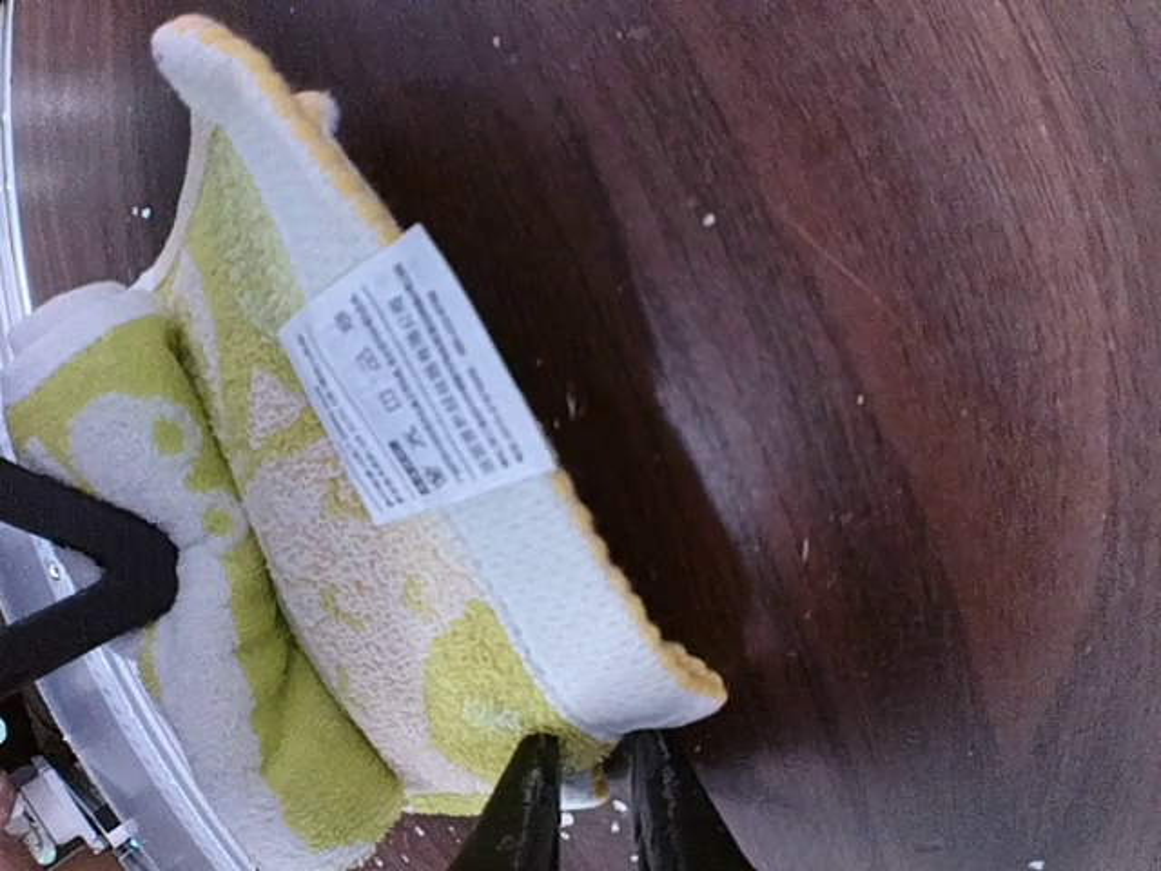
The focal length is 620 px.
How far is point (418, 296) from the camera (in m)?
0.067
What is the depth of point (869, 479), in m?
0.068
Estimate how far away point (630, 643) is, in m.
0.074
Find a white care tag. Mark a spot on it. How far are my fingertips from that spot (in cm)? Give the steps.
Where the fingertips would meet: pixel (599, 761), depth ≈ 9.2 cm
White care tag: pixel (429, 421), depth ≈ 7.3 cm
Ahead = object depth - fingertip depth = 7.3 - 9.2 = -1.9 cm
Right of the fingertips ≈ -2.1 cm
Down from the fingertips ≈ -5.6 cm
Distance = √(ahead² + right² + down²) = √((-1.9)² + (-2.1)² + (-5.6)²) = 6.3 cm
